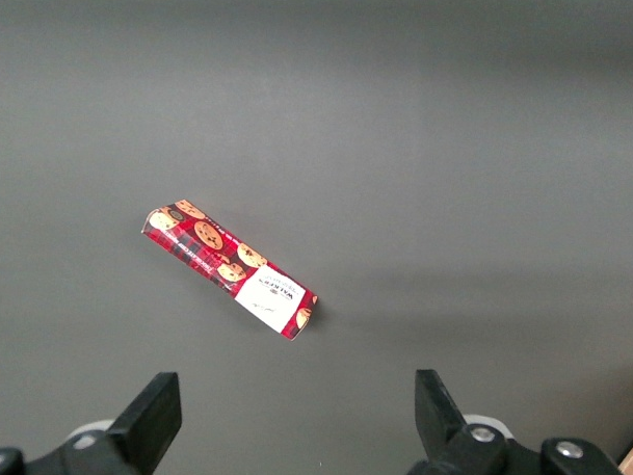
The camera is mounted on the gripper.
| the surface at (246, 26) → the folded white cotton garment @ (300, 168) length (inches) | Not visible |
| distance from camera to the surface at (479, 331) (inches) | 22.3 |
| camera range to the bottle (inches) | Can't see any bottle |
| biscuit packet position in the image | (230, 270) |
| the surface at (131, 270) depth (inches) | 22.0 |
